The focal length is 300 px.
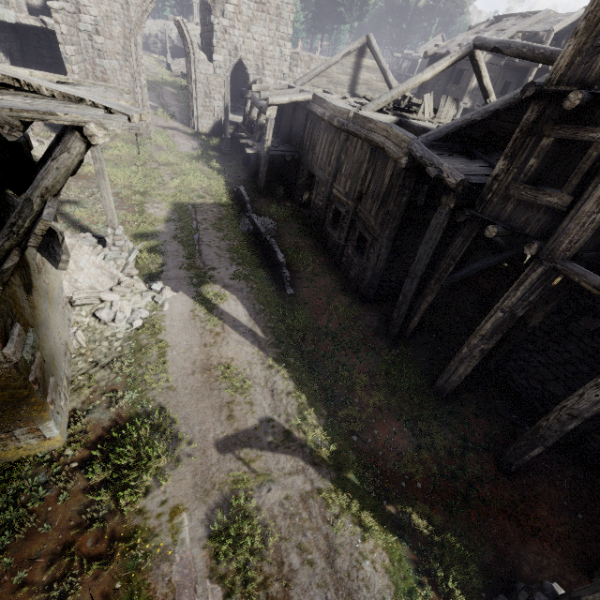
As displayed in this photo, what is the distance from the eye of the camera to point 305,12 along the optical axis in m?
59.7

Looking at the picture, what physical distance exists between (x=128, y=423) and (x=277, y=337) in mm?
4608

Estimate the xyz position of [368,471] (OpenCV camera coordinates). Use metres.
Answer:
(1.68, 4.16, 7.30)

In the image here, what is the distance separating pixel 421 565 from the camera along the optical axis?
6.05 metres

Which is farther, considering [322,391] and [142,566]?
[322,391]

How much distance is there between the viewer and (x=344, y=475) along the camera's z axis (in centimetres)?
709

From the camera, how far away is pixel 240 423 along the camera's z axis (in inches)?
299

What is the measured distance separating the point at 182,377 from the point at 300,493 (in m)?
4.23

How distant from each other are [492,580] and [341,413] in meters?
4.36

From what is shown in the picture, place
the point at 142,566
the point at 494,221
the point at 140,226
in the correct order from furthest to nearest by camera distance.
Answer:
the point at 140,226 > the point at 494,221 > the point at 142,566

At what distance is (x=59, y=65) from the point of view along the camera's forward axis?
19531 millimetres

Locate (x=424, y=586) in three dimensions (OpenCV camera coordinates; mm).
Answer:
(2410, 5557, 5820)

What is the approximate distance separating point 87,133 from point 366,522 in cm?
849

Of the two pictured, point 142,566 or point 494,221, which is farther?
point 494,221

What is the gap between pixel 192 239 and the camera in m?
13.5

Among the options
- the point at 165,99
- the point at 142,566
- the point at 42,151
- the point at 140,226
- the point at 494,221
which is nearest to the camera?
the point at 142,566

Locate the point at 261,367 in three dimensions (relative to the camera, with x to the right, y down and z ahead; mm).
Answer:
(-1166, 2009, 8992)

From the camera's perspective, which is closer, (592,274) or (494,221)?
(592,274)

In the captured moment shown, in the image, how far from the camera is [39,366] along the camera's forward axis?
5891 millimetres

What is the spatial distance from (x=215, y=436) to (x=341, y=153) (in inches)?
482

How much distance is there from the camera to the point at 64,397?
7.11 m

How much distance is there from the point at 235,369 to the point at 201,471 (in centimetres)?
275

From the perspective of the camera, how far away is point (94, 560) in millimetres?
5371
